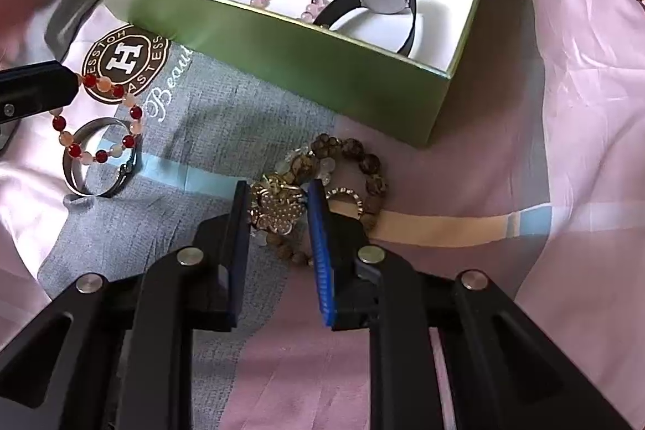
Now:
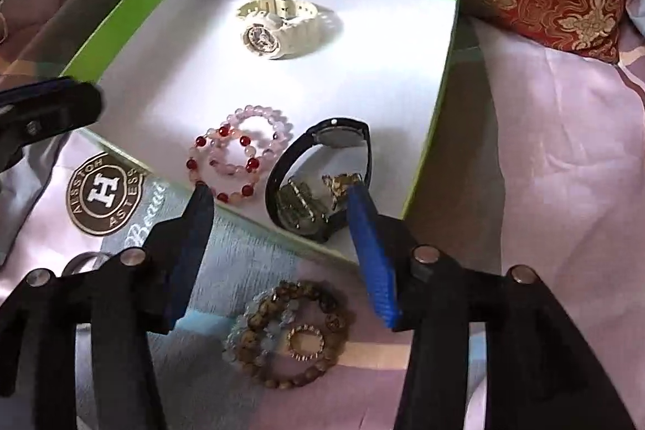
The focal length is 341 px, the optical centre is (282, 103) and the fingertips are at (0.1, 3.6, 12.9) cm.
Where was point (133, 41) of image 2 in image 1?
out of view
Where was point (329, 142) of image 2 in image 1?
[372, 7]
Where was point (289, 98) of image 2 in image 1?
out of view
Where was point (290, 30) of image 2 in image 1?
out of view
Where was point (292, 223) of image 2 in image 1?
[331, 78]
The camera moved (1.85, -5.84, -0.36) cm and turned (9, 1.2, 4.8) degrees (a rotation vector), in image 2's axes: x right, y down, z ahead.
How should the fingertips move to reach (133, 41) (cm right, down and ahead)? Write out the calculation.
In image 1: out of view, so can't triangulate
Depth by eye ≈ 30.0 cm
Right of the camera ≈ -14.3 cm
Down from the camera ≈ -6.0 cm
From the fingertips = (right, down, depth) - fingertips = (-14.3, -6.0, 30.0) - (0.1, 3.6, 12.9) = (-14.4, -9.6, 17.1) cm
Would the fingertips close on that exact spot? no
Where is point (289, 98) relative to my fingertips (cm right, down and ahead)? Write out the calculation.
In image 1: out of view, so can't triangulate
Depth by eye ≈ 25.5 cm
Right of the camera = (x - centre x) * depth / focal length = (289 - 282) * 25.5 / 341 = 0.5 cm
Down from the camera = (y - centre y) * depth / focal length = (98 - 103) * 25.5 / 341 = -0.4 cm
From the fingertips = (right, down, depth) - fingertips = (0.5, -0.4, 25.5) - (0.1, 3.6, 12.9) = (0.4, -4.0, 12.6) cm
Would the fingertips close on that exact spot? no
